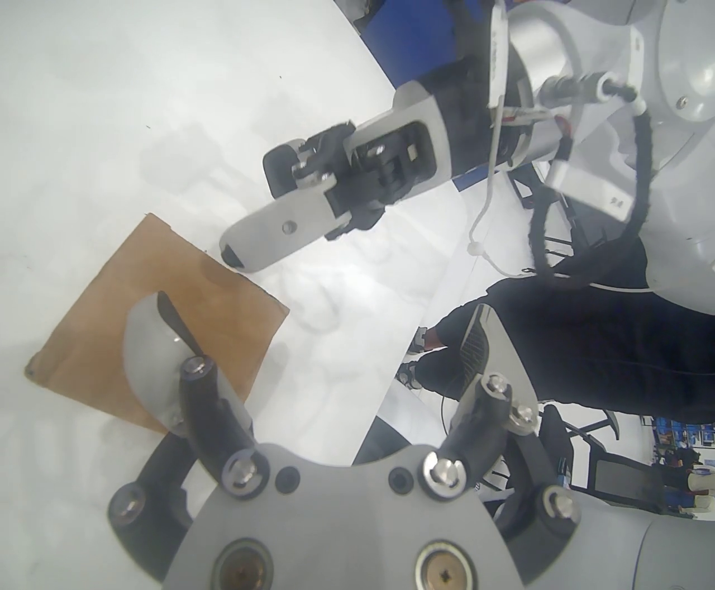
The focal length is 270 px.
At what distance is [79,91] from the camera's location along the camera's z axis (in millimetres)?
180

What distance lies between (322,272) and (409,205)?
203 mm

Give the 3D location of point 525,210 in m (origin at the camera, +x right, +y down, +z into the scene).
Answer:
(2.013, -0.947, 2.945)

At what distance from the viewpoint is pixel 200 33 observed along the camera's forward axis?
25.0 cm

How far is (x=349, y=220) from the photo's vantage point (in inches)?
4.96

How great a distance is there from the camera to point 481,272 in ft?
6.470

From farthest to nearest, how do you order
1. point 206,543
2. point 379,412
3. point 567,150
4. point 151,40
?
point 379,412
point 151,40
point 567,150
point 206,543

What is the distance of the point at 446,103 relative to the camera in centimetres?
11.8

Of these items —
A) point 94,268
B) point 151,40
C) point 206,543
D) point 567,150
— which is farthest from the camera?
point 151,40

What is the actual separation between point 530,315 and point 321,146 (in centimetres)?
79.2

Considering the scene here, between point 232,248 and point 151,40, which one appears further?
point 151,40

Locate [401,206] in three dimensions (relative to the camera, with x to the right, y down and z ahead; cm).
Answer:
(7.9, -12.8, 39.0)

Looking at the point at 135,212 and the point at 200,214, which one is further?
the point at 200,214

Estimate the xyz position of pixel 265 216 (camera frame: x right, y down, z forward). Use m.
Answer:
(-0.033, -0.031, 0.107)

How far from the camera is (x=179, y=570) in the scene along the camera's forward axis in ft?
0.143

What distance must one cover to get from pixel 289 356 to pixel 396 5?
0.673 m

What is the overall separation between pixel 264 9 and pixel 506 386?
1.553 feet

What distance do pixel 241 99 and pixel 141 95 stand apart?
0.302 feet

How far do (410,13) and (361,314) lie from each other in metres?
0.591

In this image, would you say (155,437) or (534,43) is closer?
(534,43)

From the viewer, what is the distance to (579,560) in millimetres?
257

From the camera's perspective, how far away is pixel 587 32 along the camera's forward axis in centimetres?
10.0

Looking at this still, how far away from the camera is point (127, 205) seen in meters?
0.189
